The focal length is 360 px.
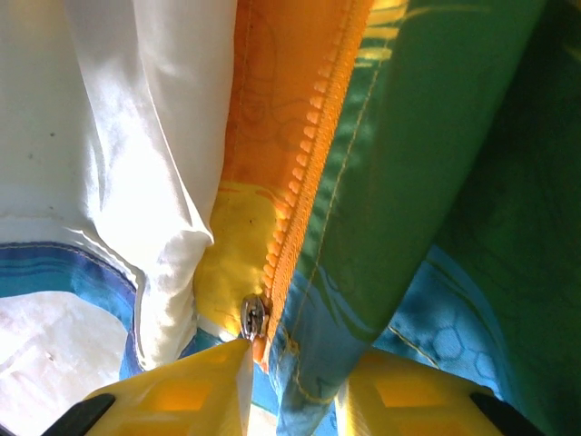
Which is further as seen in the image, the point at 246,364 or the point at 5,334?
the point at 5,334

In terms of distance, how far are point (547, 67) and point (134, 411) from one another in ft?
0.310

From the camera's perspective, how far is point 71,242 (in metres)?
0.144

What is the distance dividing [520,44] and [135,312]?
124 millimetres

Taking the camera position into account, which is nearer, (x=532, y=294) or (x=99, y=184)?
(x=532, y=294)

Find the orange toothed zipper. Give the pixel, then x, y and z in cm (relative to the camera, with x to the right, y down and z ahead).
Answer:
[300, 182], at (0.2, -1.0, 9.0)

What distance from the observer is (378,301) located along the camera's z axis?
0.067m

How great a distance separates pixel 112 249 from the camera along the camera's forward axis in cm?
13.4

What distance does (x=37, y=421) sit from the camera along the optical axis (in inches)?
8.45

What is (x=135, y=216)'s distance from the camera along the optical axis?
0.362 ft

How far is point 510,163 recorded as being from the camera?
0.071 metres

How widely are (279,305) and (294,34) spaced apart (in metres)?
0.067

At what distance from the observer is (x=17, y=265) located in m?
0.150

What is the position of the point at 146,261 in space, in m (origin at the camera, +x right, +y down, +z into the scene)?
(-0.048, 0.013, 0.119)

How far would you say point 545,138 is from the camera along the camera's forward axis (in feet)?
0.217

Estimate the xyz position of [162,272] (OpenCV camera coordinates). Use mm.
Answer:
(-37, 15, 103)

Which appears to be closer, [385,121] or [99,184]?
[385,121]

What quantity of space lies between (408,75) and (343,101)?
1.7 centimetres
